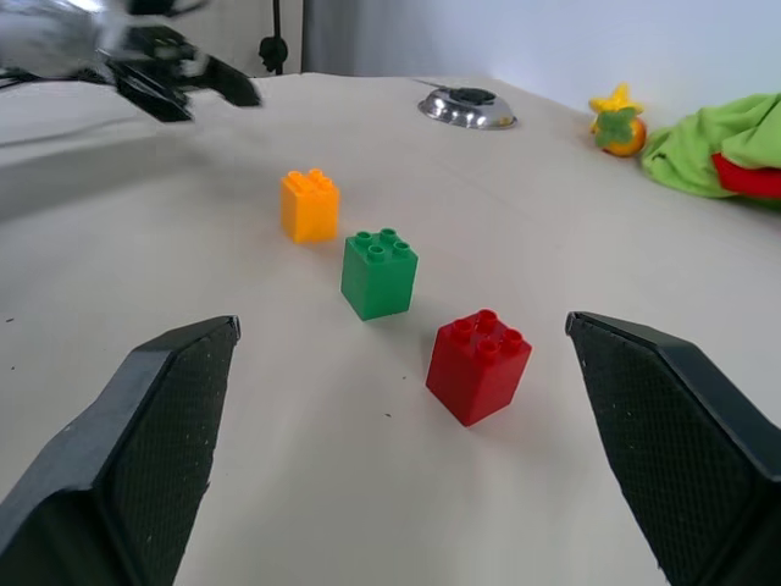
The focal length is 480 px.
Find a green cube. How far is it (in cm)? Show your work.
Position in the image: (381, 263)
Opposite edges: (380, 232), (380, 316)
Size in pixels = 316 - 232 = 84 px
Actual size ≈ 5.0 cm
Distance from the camera = focal length × actual size / size in pixels = 480 × 5.0 / 84 = 28.6 cm
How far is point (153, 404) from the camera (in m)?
0.065
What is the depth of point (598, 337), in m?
0.091
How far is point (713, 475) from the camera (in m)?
0.062
